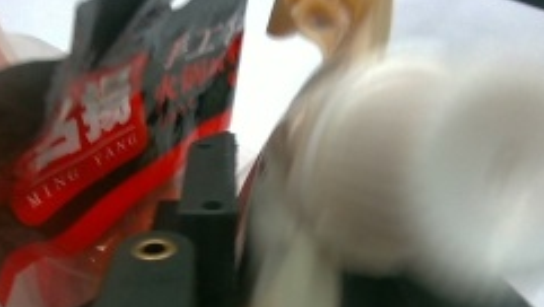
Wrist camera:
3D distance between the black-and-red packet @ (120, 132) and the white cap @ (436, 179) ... 8 centimeters
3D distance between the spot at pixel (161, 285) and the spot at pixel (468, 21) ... 51 centimeters
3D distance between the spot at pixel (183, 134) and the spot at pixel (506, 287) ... 10 centimeters
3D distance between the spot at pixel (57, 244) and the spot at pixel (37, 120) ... 3 centimeters
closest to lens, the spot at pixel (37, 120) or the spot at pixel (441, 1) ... the spot at pixel (37, 120)
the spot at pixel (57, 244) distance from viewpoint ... 10 centimeters
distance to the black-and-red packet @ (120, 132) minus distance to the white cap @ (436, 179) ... 5 centimeters
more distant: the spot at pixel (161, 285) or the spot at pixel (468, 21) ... the spot at pixel (468, 21)
